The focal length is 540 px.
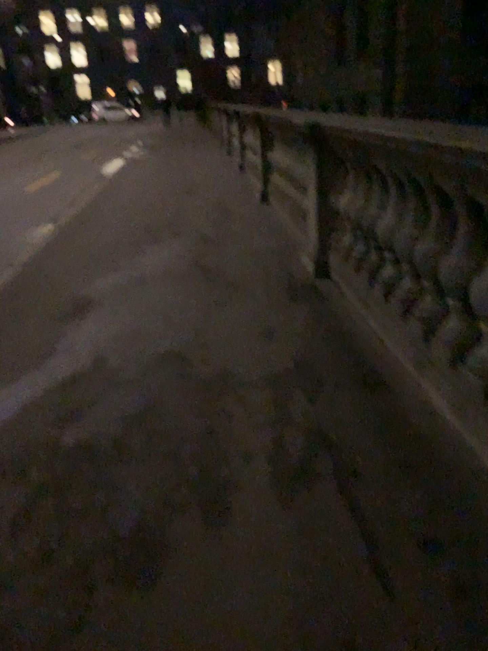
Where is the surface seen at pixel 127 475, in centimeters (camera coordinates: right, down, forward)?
(-42, 57, 199)

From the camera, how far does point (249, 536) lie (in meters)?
1.67

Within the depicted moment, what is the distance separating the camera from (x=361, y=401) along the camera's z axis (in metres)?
2.31

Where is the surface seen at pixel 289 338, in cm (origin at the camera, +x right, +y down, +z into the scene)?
(25, 11, 295)

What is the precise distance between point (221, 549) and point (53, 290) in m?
2.98

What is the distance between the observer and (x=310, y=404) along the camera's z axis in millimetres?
2328

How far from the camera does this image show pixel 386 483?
183 cm

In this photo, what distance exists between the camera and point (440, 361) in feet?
7.13

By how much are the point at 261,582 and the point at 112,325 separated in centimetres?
215

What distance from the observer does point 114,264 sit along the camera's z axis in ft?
15.1

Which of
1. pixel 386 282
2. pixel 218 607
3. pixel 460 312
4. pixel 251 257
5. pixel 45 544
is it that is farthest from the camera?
pixel 251 257

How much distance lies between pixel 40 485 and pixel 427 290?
1710 mm

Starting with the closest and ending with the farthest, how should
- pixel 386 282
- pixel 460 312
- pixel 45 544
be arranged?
pixel 45 544
pixel 460 312
pixel 386 282

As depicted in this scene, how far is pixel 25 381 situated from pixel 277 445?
54.8 inches

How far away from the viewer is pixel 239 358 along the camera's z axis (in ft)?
9.12

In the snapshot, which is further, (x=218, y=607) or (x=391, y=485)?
(x=391, y=485)

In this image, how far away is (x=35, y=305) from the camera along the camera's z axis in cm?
382

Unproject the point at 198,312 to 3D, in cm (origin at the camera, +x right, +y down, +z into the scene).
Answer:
(-28, -4, 343)

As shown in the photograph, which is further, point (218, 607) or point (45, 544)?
point (45, 544)

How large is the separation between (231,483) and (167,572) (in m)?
0.42

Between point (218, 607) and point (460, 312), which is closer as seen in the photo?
point (218, 607)

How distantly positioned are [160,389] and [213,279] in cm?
159

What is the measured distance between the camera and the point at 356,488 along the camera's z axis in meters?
1.83
